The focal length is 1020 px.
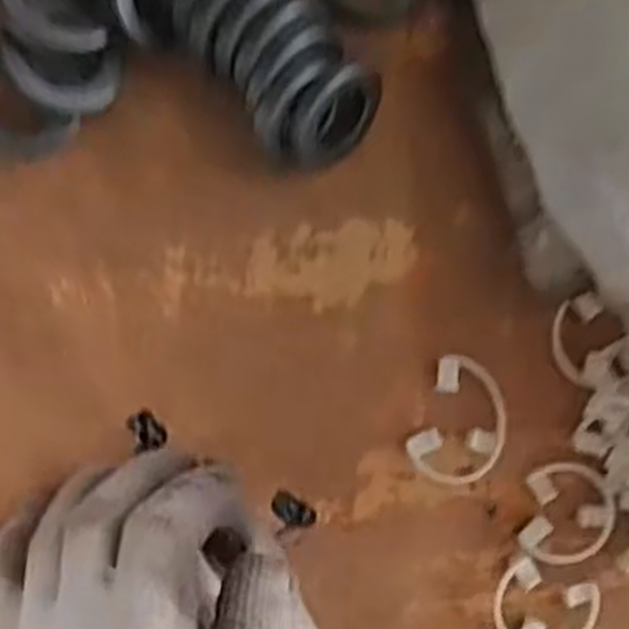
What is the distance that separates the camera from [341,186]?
1.359ft

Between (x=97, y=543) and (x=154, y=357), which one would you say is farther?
(x=154, y=357)

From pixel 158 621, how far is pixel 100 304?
0.448 feet

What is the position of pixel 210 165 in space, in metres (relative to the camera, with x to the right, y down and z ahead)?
(-0.040, -0.058, 0.403)

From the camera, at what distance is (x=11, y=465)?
1.329 feet

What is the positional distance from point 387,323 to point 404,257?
0.028m

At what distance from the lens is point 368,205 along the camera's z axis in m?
0.415

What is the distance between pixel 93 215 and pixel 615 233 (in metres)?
0.197

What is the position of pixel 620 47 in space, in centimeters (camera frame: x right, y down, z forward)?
(10.7, -9.3, 35.9)

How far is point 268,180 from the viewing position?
1.331ft

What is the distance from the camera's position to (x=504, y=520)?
1.403 ft

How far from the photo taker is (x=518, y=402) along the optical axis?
16.77 inches

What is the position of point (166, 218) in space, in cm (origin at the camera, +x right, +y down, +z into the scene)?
(-5.8, -3.7, 40.5)

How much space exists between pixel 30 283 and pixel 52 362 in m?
0.032

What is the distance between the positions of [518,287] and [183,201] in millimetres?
141

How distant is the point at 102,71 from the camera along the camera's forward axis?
391mm

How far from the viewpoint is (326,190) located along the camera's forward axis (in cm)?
41.4

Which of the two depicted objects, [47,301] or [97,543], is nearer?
[97,543]

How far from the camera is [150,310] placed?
408mm

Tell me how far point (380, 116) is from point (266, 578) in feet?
0.615

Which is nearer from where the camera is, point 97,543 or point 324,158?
point 97,543
